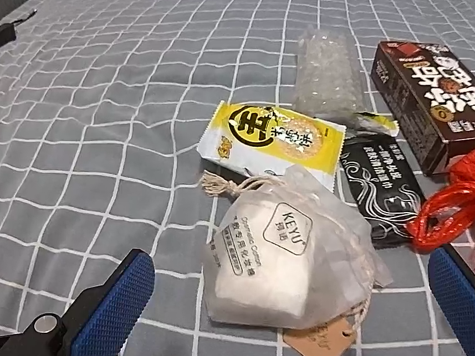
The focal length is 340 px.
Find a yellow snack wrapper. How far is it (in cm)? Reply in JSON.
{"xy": [251, 139], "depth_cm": 27.5}
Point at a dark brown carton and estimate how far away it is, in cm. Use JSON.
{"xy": [445, 112], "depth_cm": 26.8}
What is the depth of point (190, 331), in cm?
17.8
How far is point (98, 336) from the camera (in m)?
0.070
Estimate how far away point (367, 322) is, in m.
0.190
